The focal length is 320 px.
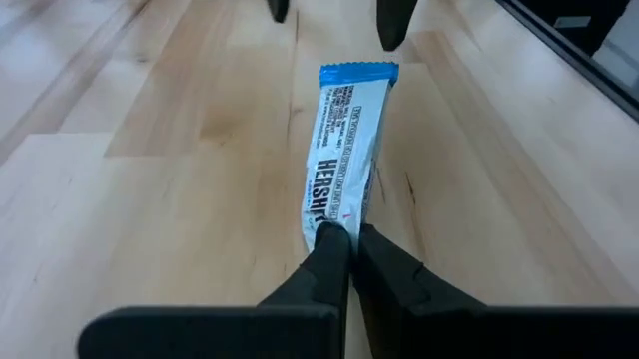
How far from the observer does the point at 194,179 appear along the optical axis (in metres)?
0.143

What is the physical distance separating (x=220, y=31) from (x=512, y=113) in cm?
20.9

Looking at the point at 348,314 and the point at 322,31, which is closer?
the point at 348,314

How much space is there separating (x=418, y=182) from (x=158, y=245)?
0.355ft

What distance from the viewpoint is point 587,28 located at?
16.42 inches

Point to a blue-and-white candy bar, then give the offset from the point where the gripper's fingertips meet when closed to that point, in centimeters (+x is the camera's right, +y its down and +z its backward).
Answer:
(343,150), offset (-0.2, -3.1, -0.6)

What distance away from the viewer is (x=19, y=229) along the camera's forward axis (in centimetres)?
12.4

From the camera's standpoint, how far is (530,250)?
0.119 m

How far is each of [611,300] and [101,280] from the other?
17.3 cm

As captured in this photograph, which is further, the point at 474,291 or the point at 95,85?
the point at 95,85

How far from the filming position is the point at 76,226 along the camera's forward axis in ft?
0.412

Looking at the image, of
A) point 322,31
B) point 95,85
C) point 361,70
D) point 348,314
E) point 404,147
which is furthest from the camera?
point 322,31

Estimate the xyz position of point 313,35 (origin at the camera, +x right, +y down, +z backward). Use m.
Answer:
(-0.007, -0.110, -0.240)

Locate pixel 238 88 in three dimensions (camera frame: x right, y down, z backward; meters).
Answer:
(-0.050, -0.056, -0.192)

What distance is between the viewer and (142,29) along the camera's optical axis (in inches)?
9.70

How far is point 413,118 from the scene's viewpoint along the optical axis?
173mm

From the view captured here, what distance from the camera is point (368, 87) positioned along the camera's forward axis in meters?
0.123

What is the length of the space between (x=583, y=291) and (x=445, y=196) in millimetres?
55
